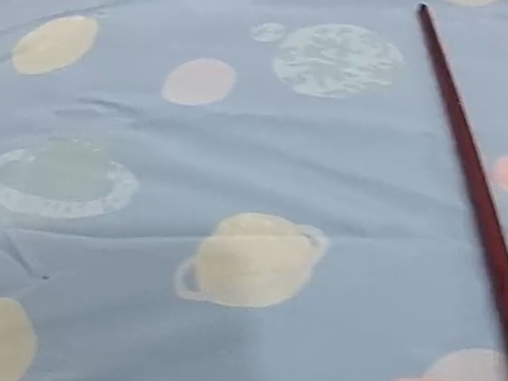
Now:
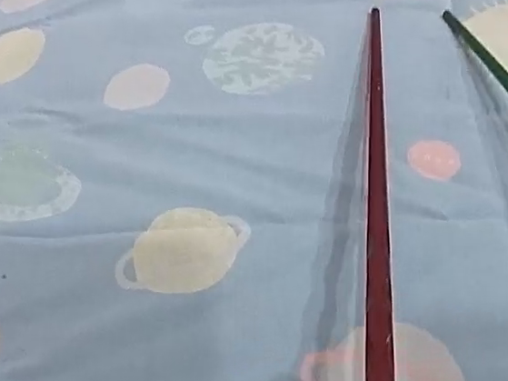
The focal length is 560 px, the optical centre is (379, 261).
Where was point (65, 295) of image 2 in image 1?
[116, 301]
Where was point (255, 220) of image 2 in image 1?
[333, 231]
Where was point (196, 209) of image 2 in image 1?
[267, 216]
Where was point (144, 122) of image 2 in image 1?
[207, 119]
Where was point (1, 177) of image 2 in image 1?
[46, 169]
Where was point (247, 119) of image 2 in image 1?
[322, 123]
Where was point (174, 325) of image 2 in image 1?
[241, 342]
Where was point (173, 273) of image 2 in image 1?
[240, 284]
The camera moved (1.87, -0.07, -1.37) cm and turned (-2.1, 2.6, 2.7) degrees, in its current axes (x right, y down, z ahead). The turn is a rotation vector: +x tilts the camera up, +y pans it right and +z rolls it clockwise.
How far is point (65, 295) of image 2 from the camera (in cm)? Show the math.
Same point in image 1: (116, 301)
Lens distortion: too large to triangulate
Estimated depth: about 16.2 cm
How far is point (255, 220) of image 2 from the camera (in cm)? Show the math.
Same point in image 1: (333, 231)
Lens distortion: small
Without the rotation = (333, 231) rotated by (2.1, -2.6, -2.7) degrees = (305, 213)
Shift in x = 305 - 255 = 50 px
Pixels from centre = 305 - 379 = -74 px
Depth = (focal length * move right - pixels from centre * move ahead) / shift = (560 * 1.87 - (-74) * (-1.37)) / 50 = (1047.2 - 101.38) / 50 = 945.82 / 50 = 18.9 cm
